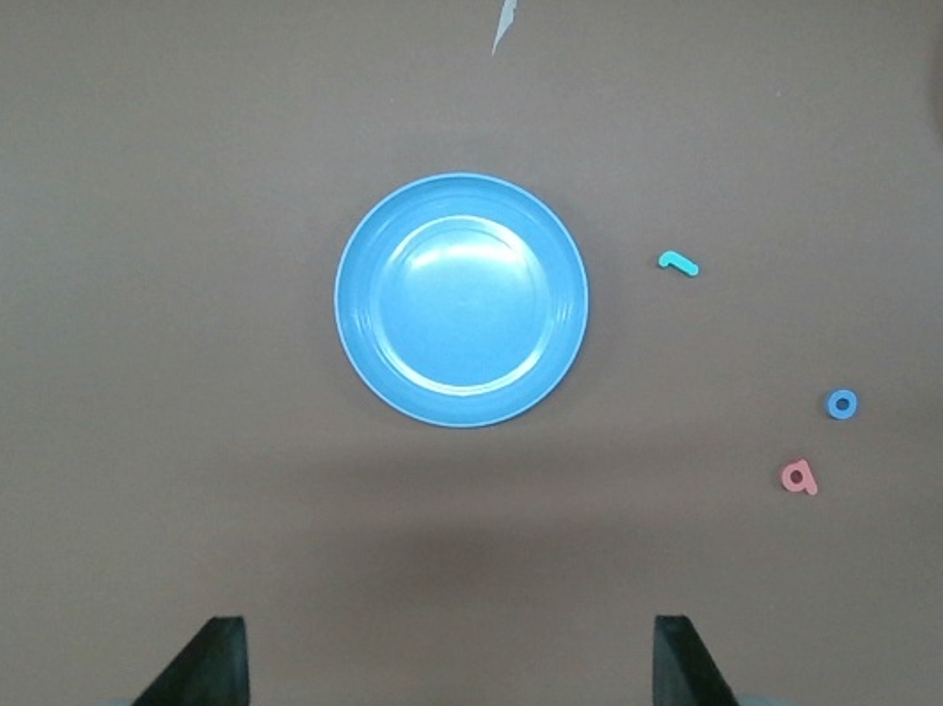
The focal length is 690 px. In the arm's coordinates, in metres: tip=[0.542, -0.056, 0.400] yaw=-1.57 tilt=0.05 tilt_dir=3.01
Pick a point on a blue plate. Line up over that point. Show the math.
Blue plate: pixel (460, 279)
Where the gripper would land: (486, 383)
Offset right in the image ≈ -0.019 m
Offset up in the image ≈ 0.083 m
Image right, in the arm's axes = (cos(yaw), sin(yaw)) = (cos(-1.57), sin(-1.57)) = (0.001, -1.000)
Image up, in the arm's axes = (-sin(yaw), cos(yaw)) = (1.000, 0.001)
Move = offset right × image right + offset up × image up = -0.019 × (0.001, -1.000) + 0.083 × (1.000, 0.001) = (0.083, 0.019) m
Target = tip + move = (0.542, -0.056) + (0.083, 0.019) = (0.625, -0.037) m
Distance to move = √(0.083² + 0.019²) = 0.085 m
Already lined up (within 0.02 m)? 0.085 ≥ 0.02, so no
